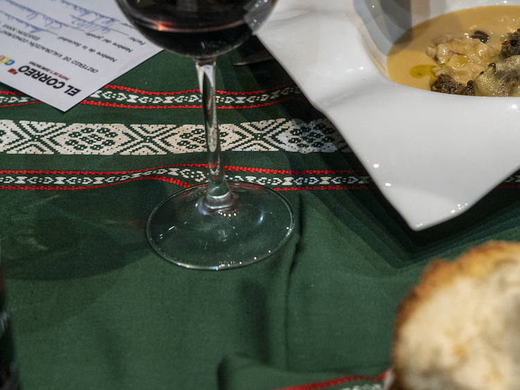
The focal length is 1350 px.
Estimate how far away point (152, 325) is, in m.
0.621
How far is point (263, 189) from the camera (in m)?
0.698
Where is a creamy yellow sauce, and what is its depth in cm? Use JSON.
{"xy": [500, 24], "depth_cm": 83.7}
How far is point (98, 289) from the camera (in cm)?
63.7
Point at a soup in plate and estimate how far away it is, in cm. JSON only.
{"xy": [505, 53], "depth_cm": 79.3}
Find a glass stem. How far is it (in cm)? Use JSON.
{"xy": [211, 141], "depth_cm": 66.2}
